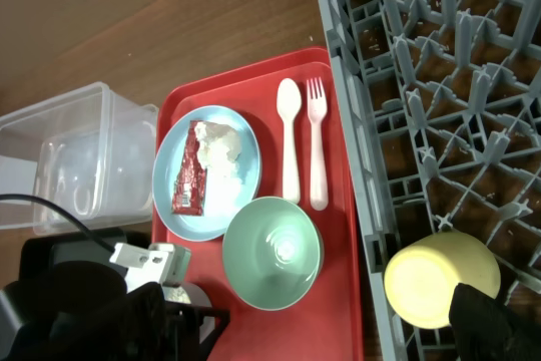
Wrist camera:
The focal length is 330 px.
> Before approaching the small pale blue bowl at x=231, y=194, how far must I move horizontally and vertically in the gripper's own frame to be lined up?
The alignment correction needed for the small pale blue bowl at x=231, y=194 in the end effector's frame is 10 cm to the left and 12 cm down.
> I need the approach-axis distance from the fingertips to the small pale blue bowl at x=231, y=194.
In the pointing direction, the distance still to close between the jaws and the small pale blue bowl at x=231, y=194 is 31 cm.
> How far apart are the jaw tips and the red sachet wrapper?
Measured at the fingertips, my distance to the red sachet wrapper is 39 cm.
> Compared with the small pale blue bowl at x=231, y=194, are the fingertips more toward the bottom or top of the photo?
The fingertips are closer to the bottom edge than the small pale blue bowl at x=231, y=194.
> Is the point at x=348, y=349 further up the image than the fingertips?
No.
